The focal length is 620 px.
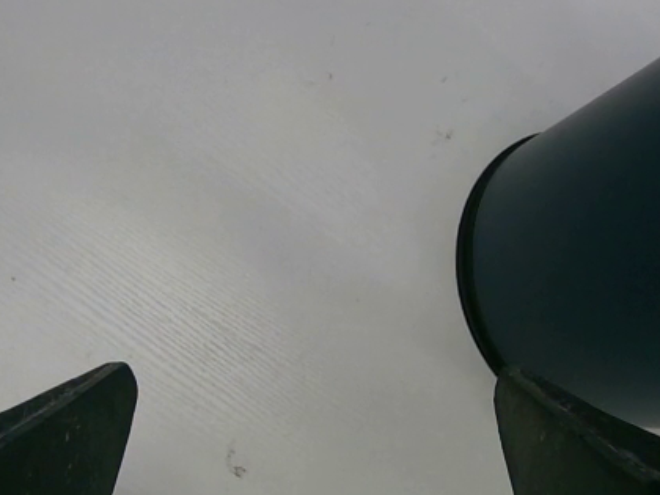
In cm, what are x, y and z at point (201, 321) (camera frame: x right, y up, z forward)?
(-7.6, -4.4, 36.4)

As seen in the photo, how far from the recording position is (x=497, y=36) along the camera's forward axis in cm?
49.2

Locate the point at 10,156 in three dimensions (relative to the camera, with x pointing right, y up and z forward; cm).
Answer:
(-18.2, 5.2, 35.6)

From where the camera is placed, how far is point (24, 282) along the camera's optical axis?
340 millimetres

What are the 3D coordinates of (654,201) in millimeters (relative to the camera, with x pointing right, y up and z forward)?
(147, 21, 278)

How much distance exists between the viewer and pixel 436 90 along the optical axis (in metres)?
0.46

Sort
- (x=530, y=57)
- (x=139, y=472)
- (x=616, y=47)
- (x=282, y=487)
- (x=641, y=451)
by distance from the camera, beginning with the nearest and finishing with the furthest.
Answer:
1. (x=641, y=451)
2. (x=139, y=472)
3. (x=282, y=487)
4. (x=530, y=57)
5. (x=616, y=47)

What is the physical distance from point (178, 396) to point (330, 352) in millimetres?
97

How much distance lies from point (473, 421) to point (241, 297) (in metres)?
0.17

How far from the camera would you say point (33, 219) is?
35.1cm

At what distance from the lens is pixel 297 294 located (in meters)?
0.39

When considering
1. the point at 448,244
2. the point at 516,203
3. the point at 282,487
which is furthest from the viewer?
the point at 448,244

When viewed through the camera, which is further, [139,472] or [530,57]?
[530,57]

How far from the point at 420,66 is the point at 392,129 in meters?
0.06

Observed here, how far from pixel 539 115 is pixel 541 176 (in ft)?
0.45

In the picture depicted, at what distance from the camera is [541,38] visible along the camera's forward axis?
0.51m

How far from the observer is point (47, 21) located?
38.5 centimetres

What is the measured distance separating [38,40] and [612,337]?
0.37 metres

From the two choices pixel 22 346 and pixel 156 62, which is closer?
pixel 22 346

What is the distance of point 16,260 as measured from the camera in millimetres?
342

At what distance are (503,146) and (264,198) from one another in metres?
0.19

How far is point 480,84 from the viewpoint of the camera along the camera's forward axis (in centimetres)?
47.6

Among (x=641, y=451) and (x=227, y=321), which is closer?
(x=641, y=451)
